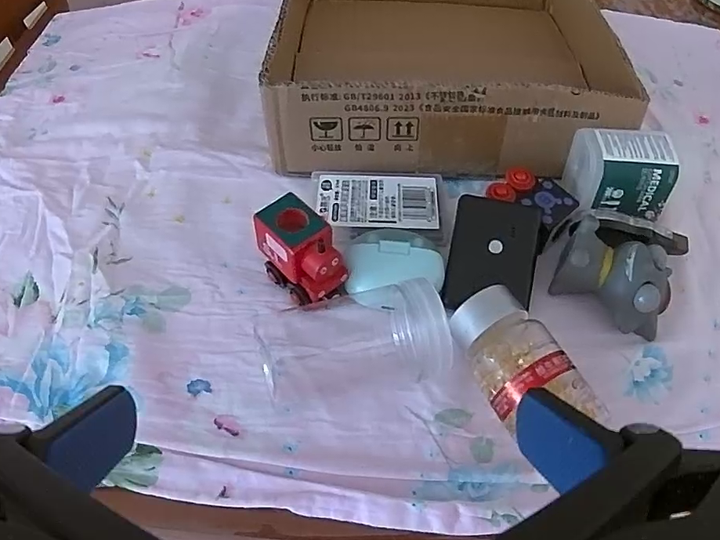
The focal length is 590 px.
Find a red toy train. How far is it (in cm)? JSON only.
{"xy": [305, 262], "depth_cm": 30.5}
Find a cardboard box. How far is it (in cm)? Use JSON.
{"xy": [410, 58], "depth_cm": 45.9}
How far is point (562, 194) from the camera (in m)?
0.342
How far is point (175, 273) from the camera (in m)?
0.349
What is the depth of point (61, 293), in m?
0.339
